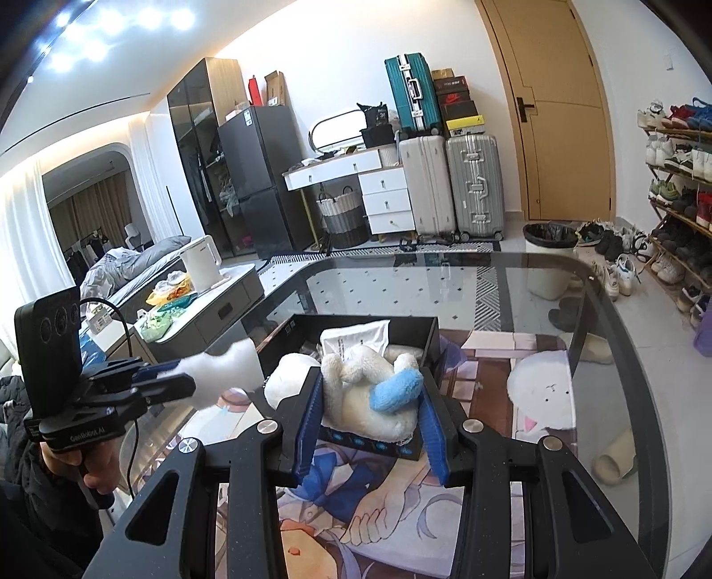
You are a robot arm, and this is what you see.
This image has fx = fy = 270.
**Question:** Camera distance of the point at (x=297, y=400) (feet)? Answer in JSON.
**Answer:** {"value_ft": 0.3}

**Question:** Checking: how far is the point at (x=230, y=293) from my camera right now (feet)? Answer in JSON.
**Answer:** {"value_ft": 3.4}

**Question:** Please report the distance between the lens and the point at (x=231, y=102). (Unit: feet) Answer in JSON.
**Answer:** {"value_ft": 6.1}

**Question:** What's the depth to the point at (x=242, y=331) (feet)? Answer in JSON.
**Answer:** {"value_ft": 1.6}

**Question:** What depth would a depth sensor at the camera report for the point at (x=344, y=182) (feet)? Answer in JSON.
**Answer:** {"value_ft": 7.6}

**Question:** how far is it the point at (x=231, y=102) to the point at (x=242, y=331)
(Unit: feet) Answer in JSON.
**Answer:** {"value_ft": 8.9}

**Question:** Tell me the distance from the viewpoint to the point at (x=554, y=177). (Unit: feet) Answer in JSON.
**Answer:** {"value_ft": 5.5}

**Question:** Is the point at (x=432, y=121) less than 11 feet from the camera? Answer in JSON.
**Answer:** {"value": true}

